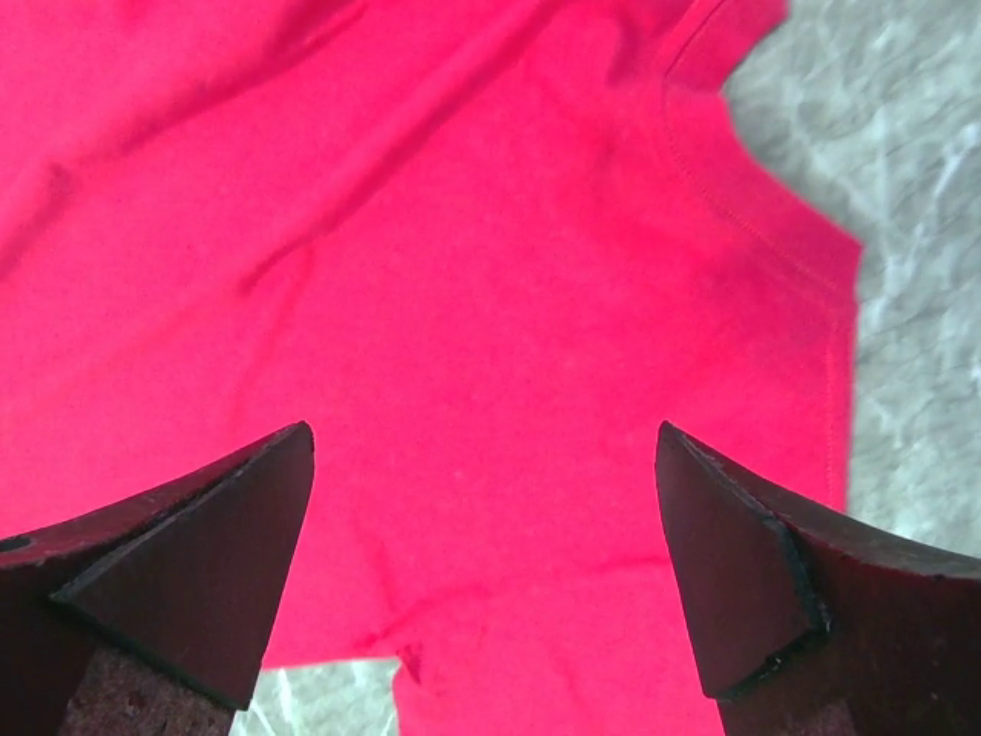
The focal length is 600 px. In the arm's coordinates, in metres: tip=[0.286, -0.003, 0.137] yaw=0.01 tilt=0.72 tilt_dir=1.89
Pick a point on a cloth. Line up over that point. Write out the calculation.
Cloth: at (475, 236)
Going straight down, the gripper lands at: (569, 352)
Error right in the image ≈ -0.042 m
Error up in the image ≈ 0.051 m
Image right, in the arm's axes = (cos(yaw), sin(yaw)) = (cos(0.01), sin(0.01)) = (1.000, 0.010)
Image up, in the arm's axes = (-sin(yaw), cos(yaw)) = (-0.010, 1.000)
Move = error right × image right + error up × image up = -0.042 × (1.000, 0.010) + 0.051 × (-0.010, 1.000) = (-0.043, 0.051) m
Goal = tip + move = (0.286, -0.003) + (-0.043, 0.051) = (0.243, 0.048) m
Length of the move = √((-0.043)² + 0.051²) = 0.067 m
Lined up before the move (within 0.02 m)? 0.067 ≥ 0.02, so no
